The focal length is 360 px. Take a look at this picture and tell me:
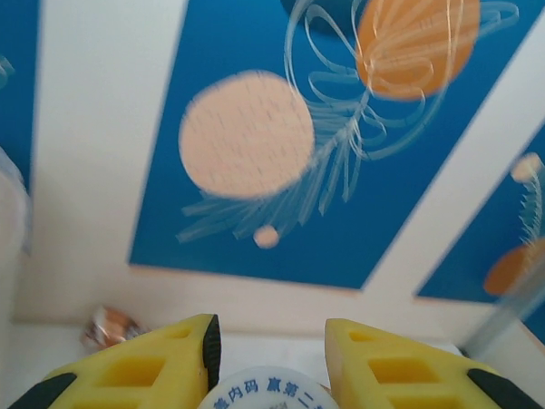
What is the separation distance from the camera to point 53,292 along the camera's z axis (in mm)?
507

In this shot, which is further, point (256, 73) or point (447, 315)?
point (447, 315)

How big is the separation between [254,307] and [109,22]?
475 millimetres

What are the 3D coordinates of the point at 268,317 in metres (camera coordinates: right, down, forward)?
(-0.007, 0.205, 0.648)

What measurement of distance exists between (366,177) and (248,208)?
180mm

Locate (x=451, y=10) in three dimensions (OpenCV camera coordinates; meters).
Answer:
(0.212, -0.230, 0.421)

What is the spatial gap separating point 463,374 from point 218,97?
393 millimetres

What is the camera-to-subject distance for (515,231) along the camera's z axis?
68.0 centimetres

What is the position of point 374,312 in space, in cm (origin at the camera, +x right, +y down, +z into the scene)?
(20.3, 21.5, 71.5)

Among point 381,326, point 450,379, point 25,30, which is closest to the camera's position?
point 450,379

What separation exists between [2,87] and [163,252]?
0.275m

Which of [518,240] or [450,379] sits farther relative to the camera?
[518,240]

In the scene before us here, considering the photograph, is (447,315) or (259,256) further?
(447,315)

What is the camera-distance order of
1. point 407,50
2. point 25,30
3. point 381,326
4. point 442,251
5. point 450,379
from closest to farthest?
point 450,379 → point 25,30 → point 407,50 → point 442,251 → point 381,326

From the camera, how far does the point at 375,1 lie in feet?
1.296

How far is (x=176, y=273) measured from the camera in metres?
0.542

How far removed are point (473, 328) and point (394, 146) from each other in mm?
592

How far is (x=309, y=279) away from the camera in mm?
619

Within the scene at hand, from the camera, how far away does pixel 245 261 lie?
0.562 m

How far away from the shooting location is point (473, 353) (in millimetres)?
856

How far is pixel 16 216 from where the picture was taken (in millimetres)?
289

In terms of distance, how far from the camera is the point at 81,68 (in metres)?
0.362

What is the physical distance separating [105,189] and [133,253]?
110 mm
